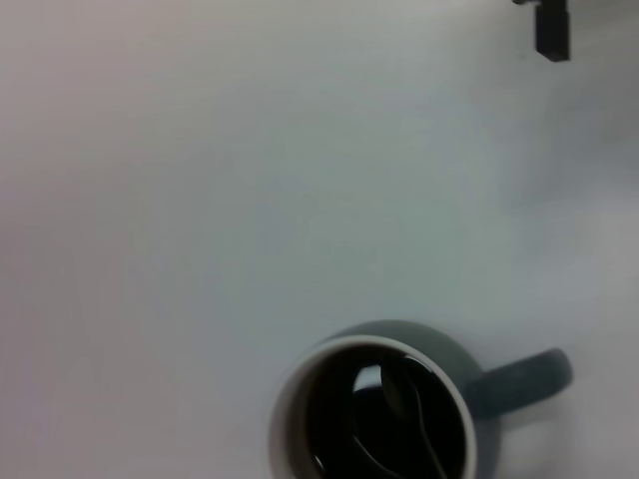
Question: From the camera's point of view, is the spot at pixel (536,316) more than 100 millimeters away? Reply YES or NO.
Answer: YES.

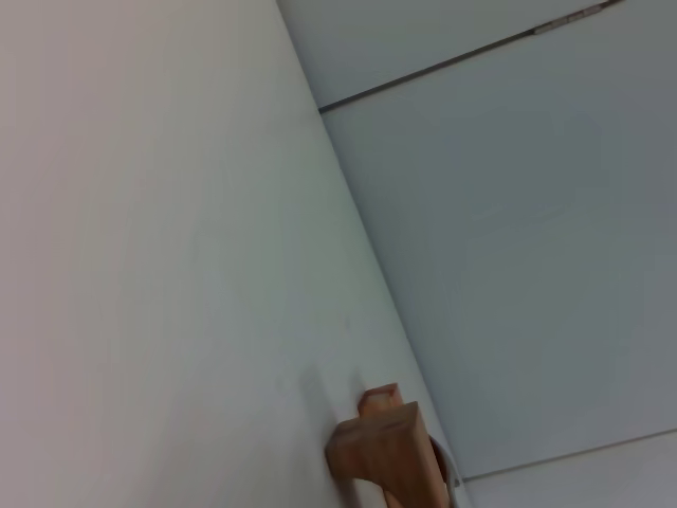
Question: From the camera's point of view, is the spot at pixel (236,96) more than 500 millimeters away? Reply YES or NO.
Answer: NO.

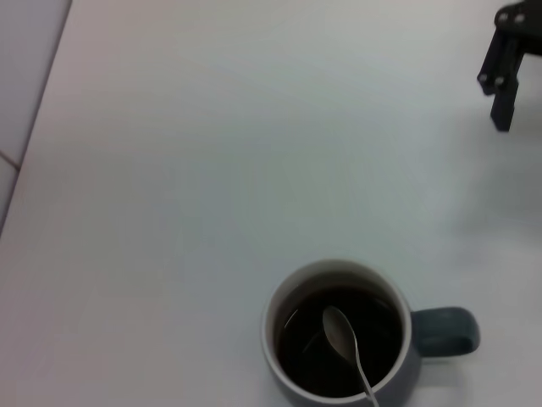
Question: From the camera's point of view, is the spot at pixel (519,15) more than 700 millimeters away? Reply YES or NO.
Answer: NO.

